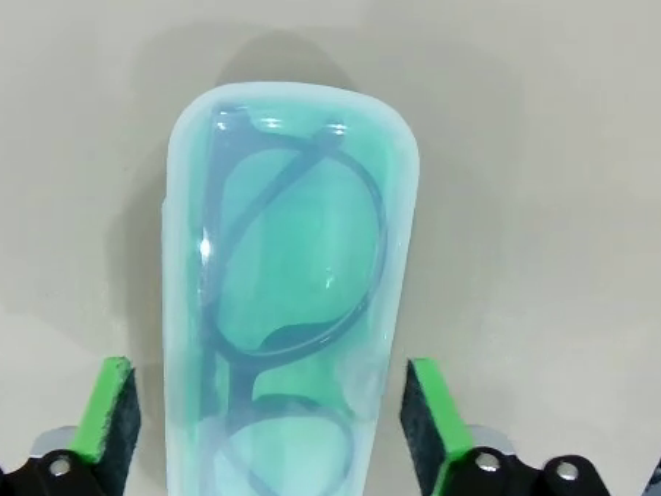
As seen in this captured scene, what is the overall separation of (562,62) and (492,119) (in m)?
0.03

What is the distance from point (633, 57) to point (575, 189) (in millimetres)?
49

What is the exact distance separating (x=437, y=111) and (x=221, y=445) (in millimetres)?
116

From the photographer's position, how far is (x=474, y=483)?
0.302 ft

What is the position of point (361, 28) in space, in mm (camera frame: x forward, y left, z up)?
(137, -9, 60)

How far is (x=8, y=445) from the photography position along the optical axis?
0.547 feet

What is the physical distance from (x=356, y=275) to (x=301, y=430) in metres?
0.05

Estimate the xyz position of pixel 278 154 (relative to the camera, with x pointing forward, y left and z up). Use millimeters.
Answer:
(127, 13, 23)

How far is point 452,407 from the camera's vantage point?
0.12 m

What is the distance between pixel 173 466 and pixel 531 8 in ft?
0.59

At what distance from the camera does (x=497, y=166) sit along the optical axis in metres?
0.15

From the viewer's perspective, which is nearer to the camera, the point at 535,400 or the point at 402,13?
the point at 402,13

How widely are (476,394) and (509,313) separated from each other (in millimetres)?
32

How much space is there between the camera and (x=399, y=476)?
18.6 cm

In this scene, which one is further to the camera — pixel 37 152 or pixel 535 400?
pixel 535 400

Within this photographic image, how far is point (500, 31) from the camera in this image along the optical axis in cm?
14.1

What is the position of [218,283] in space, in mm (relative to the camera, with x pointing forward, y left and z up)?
(133, 29, -9)

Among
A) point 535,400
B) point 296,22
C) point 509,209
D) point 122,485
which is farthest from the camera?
point 535,400

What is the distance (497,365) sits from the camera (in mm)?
175

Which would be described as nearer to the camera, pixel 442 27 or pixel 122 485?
pixel 122 485

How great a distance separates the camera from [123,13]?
0.13m

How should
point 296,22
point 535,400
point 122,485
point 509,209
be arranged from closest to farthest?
point 122,485, point 296,22, point 509,209, point 535,400

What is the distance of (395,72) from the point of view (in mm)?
142
